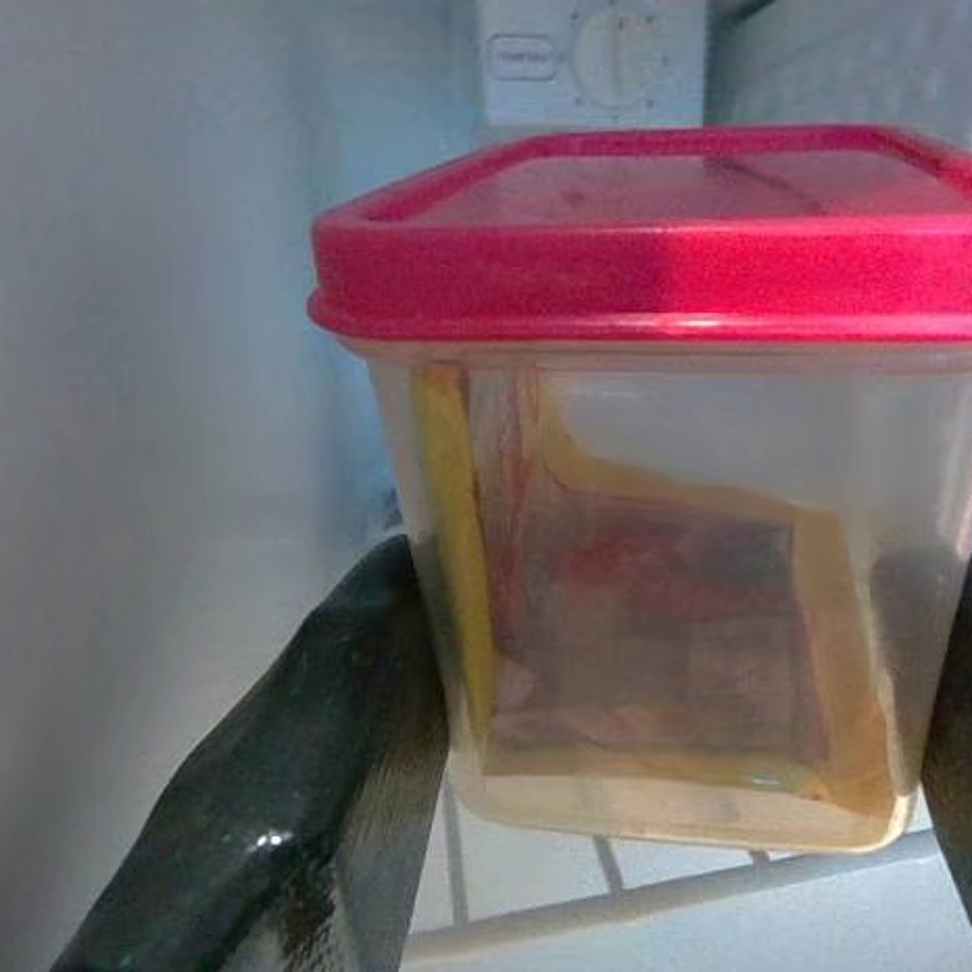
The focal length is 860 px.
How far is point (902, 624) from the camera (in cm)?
7.9
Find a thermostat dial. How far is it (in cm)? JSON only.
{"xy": [635, 40], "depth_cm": 34.3}
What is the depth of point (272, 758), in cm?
6.2
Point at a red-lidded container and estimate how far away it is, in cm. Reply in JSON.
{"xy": [691, 480], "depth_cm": 7.4}
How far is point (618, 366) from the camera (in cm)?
6.4
